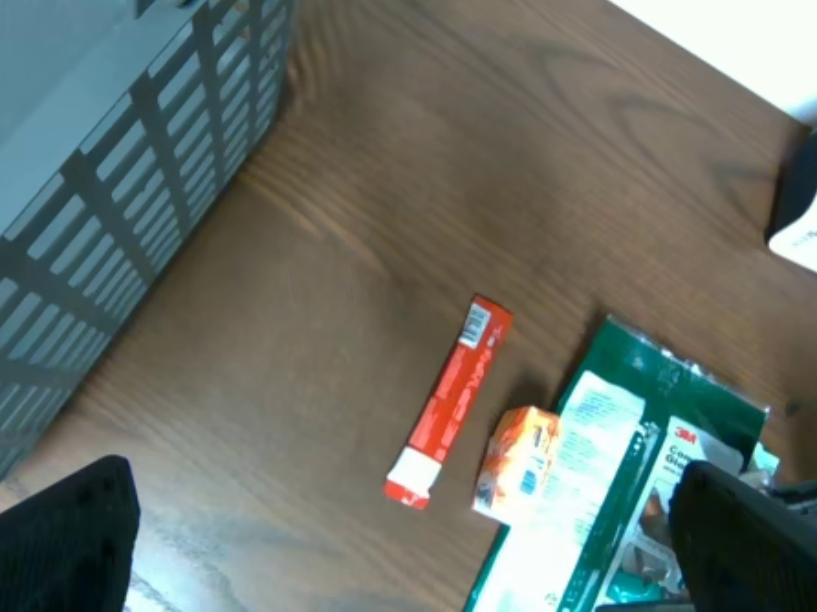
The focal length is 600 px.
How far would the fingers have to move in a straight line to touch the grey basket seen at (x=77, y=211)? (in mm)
189 millimeters
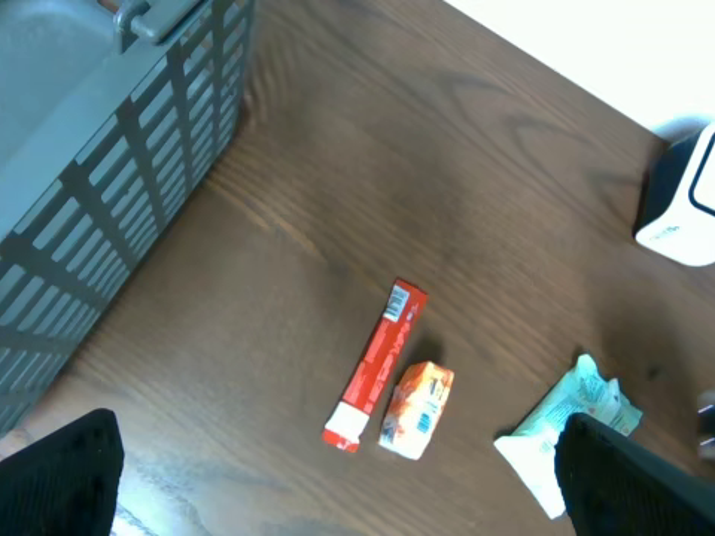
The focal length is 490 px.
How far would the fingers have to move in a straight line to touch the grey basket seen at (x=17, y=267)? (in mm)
184 millimeters
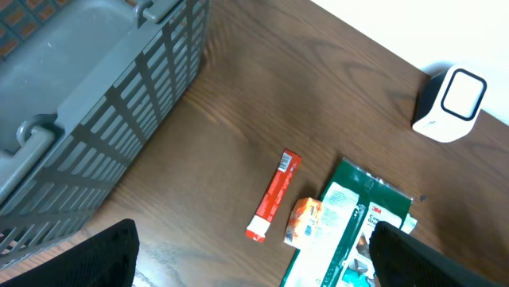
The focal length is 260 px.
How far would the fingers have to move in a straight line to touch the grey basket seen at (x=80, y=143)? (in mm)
183 millimeters
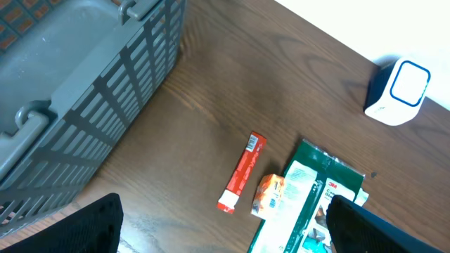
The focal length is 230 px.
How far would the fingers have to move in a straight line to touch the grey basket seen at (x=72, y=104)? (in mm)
164 millimeters
